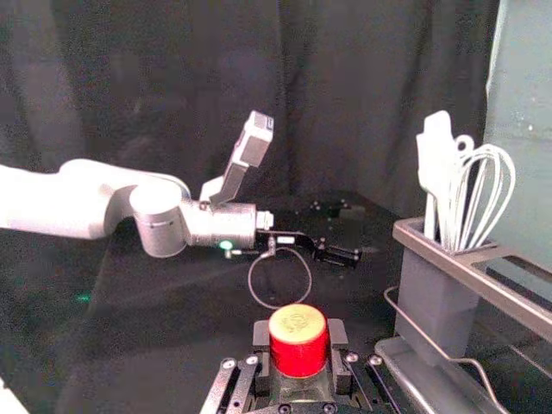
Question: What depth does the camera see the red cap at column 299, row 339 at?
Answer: Around 13.7cm.

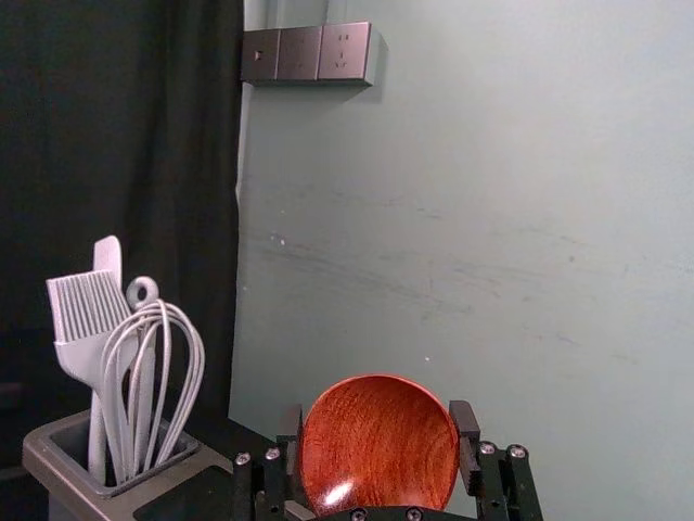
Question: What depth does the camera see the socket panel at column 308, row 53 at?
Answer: Around 70.3cm.

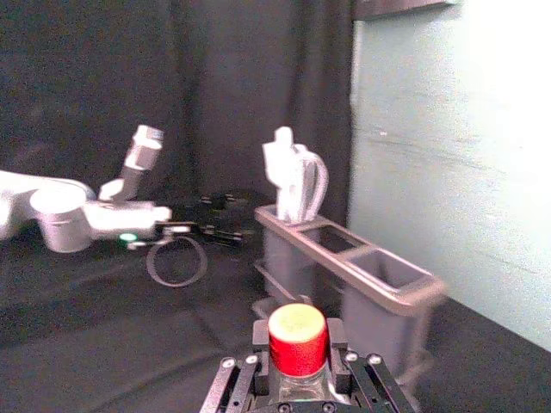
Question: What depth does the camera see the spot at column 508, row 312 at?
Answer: Around 73.3cm.

